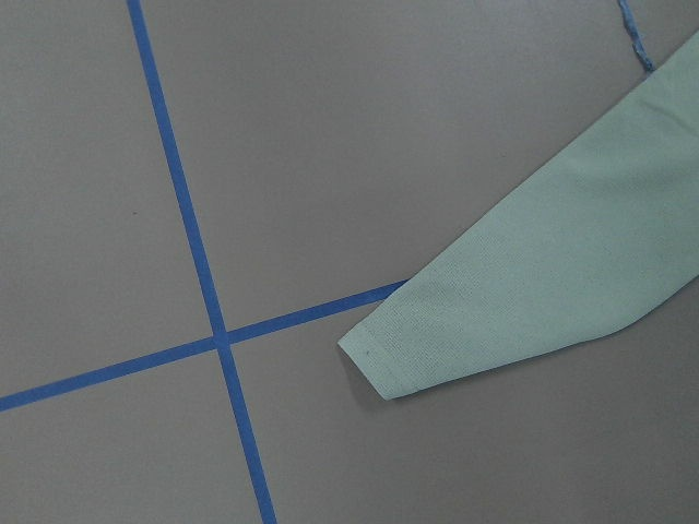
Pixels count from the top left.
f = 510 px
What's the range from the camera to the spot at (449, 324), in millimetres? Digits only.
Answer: 394
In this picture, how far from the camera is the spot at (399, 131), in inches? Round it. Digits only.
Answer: 16
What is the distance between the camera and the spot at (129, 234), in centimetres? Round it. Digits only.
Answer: 39
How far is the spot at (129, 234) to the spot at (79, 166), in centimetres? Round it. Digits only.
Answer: 7
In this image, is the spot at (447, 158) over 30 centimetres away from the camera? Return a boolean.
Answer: true
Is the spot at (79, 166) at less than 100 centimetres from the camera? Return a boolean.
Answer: true
